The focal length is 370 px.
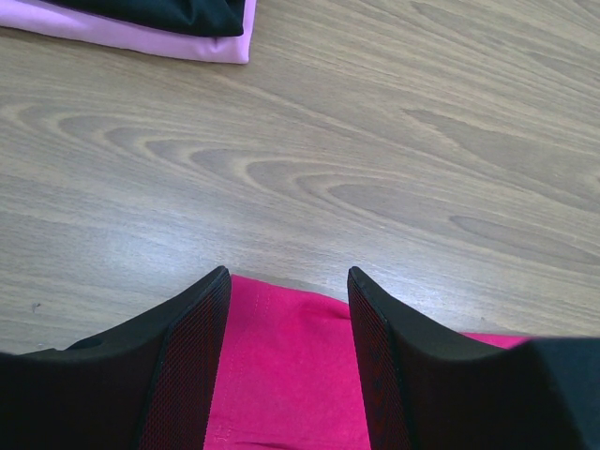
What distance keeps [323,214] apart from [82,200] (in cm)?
14.7

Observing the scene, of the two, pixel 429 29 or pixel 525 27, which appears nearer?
pixel 429 29

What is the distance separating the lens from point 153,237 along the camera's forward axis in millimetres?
219

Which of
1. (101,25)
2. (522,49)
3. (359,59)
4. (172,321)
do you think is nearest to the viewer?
(172,321)

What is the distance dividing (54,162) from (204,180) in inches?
3.36

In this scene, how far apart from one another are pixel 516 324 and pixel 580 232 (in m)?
0.102

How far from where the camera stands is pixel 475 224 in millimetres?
275

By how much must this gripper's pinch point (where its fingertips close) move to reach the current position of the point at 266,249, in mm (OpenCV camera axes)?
(-16, -6, 85)

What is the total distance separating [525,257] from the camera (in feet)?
0.924

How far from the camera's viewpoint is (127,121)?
0.738 feet

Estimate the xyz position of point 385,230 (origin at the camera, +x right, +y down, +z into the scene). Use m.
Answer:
(0.058, 0.000, 0.256)

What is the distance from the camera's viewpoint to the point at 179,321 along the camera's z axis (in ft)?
0.294

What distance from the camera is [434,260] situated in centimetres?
26.2

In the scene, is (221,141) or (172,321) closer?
(172,321)

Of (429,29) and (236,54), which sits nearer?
(236,54)

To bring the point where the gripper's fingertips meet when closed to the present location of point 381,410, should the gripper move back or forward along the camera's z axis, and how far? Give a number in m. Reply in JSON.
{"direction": "back", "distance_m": 0.064}

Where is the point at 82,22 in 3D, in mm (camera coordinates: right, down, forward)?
(-124, -116, 205)

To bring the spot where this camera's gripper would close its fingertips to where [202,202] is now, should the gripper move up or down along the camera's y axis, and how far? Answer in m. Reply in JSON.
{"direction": "up", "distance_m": 0.036}

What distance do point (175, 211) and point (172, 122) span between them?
58 mm

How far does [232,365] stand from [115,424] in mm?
161

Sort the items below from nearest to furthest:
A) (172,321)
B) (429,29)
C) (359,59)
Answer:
(172,321) → (359,59) → (429,29)

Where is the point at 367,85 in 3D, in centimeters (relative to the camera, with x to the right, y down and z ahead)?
(4.8, -10.6, 27.0)

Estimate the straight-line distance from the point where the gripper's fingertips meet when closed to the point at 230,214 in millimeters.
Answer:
96

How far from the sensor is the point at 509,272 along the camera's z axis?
0.905 feet

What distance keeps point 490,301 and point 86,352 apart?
0.890 ft

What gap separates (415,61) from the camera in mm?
284

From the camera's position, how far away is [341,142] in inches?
10.15
